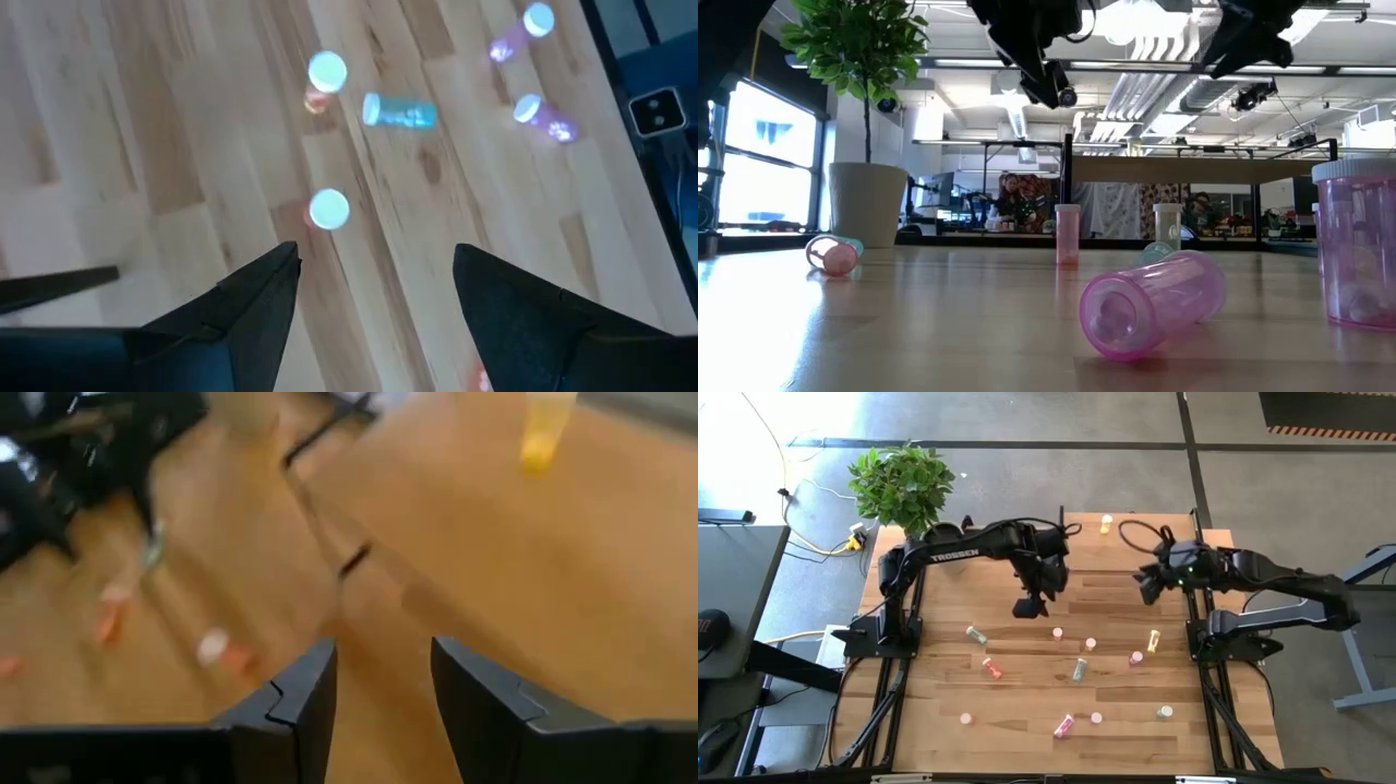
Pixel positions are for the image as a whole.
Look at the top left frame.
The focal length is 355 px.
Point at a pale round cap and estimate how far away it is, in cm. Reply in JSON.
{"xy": [331, 209], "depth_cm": 23.9}
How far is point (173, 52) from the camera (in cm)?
28.4
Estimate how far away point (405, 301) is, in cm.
30.5
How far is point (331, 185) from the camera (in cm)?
30.3
